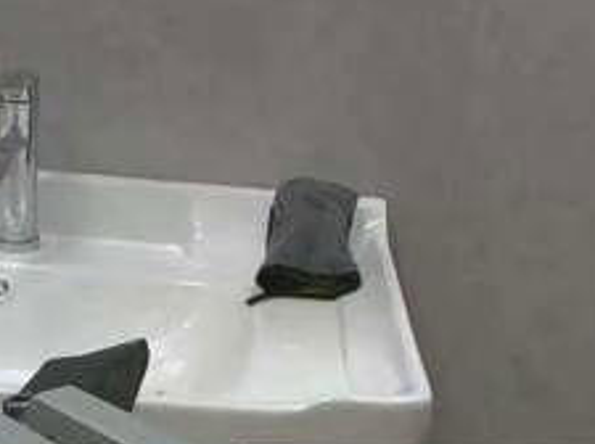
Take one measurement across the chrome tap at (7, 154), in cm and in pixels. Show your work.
Physical size: about 18.9 cm
Edge pixels: (7, 72), (7, 247)
Size in pixels = 247 - 72 = 175 px
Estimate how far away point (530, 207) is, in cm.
118.2
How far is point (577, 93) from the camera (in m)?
1.154
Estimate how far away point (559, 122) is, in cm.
116.1
